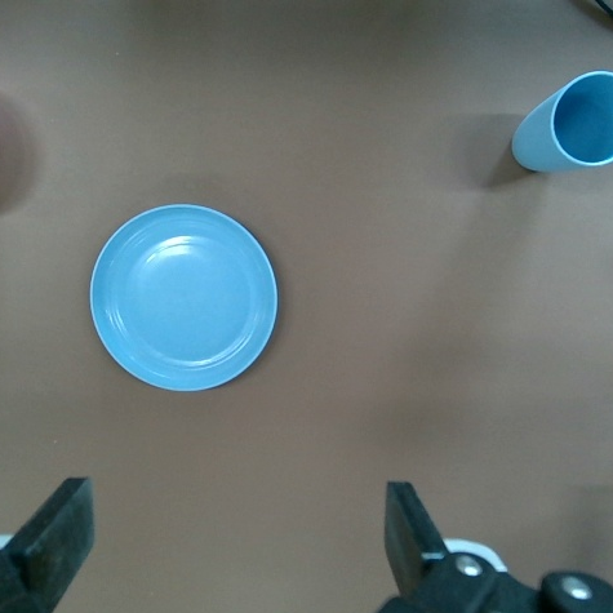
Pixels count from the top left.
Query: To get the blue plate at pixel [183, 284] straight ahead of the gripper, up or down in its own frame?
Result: up
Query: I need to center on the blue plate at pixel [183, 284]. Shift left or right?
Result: left
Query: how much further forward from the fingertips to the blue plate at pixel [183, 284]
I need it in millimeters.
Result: 392 mm
